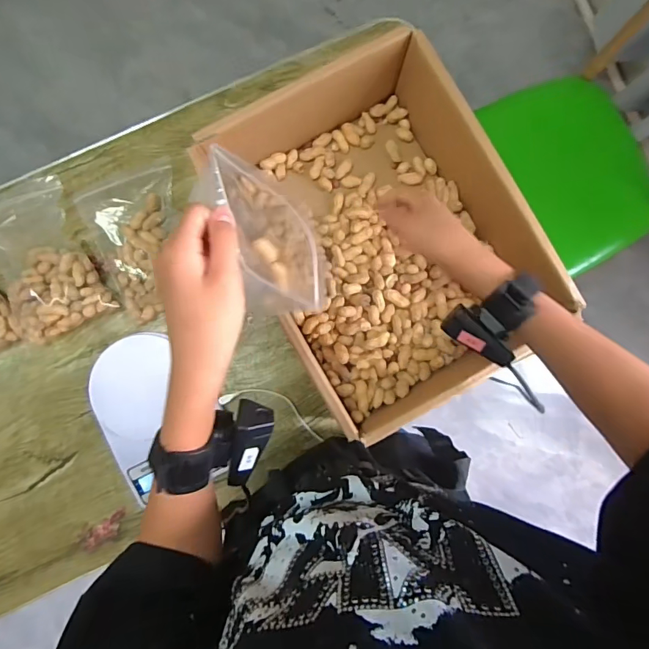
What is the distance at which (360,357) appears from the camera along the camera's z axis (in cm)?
56.4

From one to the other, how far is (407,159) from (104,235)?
0.44 metres

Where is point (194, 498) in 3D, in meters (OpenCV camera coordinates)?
(-0.100, 0.134, 0.342)

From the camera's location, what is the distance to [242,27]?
1497mm

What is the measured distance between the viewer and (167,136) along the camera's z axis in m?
0.66

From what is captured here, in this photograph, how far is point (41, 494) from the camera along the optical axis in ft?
2.01

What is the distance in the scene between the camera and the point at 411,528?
30.9 cm

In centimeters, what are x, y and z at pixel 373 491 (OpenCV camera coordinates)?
(4.0, 13.7, 36.4)

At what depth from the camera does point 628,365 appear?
34.0 centimetres

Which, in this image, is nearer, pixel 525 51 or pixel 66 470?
pixel 66 470

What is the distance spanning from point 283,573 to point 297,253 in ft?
1.36

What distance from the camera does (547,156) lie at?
110.4 centimetres

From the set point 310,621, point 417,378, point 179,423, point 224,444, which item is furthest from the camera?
point 417,378

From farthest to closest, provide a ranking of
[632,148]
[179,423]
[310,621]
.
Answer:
[632,148], [179,423], [310,621]

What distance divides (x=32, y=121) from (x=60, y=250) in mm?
1057

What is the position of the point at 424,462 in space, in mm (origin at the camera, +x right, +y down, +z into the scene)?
(111, 153, 492)

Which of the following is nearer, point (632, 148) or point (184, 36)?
point (632, 148)

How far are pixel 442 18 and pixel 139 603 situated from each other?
1.66 metres

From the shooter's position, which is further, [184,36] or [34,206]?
[184,36]

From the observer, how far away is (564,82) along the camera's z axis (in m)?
1.01

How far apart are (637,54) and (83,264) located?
1625 millimetres

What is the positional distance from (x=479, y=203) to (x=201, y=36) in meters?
1.37

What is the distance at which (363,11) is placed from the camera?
4.575 ft
